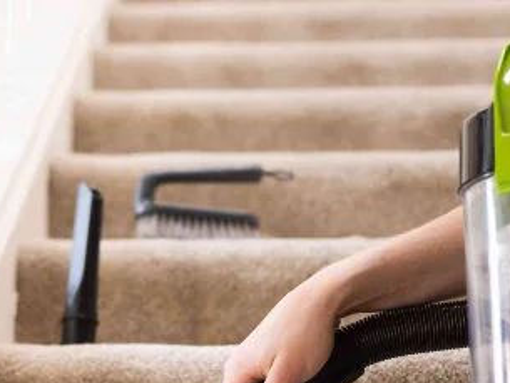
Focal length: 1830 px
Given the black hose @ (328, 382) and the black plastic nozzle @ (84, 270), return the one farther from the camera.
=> the black plastic nozzle
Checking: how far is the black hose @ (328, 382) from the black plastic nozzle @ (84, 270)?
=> 0.78 metres
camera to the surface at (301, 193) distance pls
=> 3.25 metres
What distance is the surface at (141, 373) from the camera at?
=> 2.38 metres
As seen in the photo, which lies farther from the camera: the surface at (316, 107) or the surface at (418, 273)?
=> the surface at (316, 107)
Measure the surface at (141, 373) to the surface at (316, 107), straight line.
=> 1.36 metres
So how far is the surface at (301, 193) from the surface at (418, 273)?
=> 1.19 metres
